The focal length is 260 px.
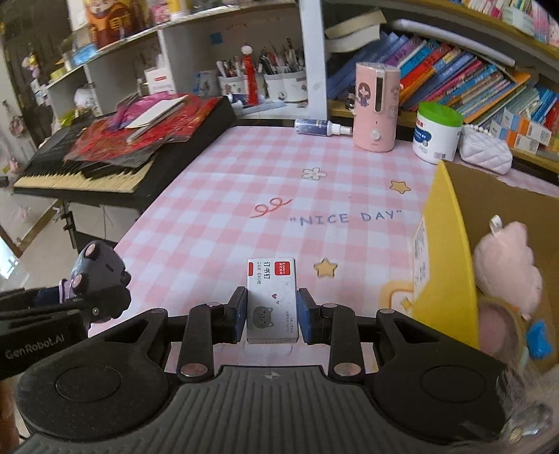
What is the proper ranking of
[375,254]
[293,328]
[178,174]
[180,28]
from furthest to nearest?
1. [180,28]
2. [178,174]
3. [375,254]
4. [293,328]

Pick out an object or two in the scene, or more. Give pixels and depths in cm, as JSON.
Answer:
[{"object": "yellow box", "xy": [450, 244], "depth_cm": 16.3}]

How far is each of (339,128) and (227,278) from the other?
1.267 feet

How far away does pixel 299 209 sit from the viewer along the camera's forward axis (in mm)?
362

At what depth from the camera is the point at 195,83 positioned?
0.684 meters

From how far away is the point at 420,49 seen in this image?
400 millimetres

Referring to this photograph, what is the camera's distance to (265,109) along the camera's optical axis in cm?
66.9

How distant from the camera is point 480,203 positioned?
8.48 inches

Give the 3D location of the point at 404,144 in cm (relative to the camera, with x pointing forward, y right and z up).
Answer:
(47.5, 28.4, 18.3)

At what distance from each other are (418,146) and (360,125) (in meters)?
0.121

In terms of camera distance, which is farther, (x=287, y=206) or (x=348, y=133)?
(x=348, y=133)

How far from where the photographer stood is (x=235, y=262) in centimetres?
30.7

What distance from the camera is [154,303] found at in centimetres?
27.5

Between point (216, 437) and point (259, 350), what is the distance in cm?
20.4

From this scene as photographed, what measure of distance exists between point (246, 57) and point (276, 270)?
52.1 centimetres

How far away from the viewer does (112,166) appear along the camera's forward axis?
475mm

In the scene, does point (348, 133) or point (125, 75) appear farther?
point (125, 75)

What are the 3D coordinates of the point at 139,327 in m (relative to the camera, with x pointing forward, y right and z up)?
(0.075, -0.043, -0.032)
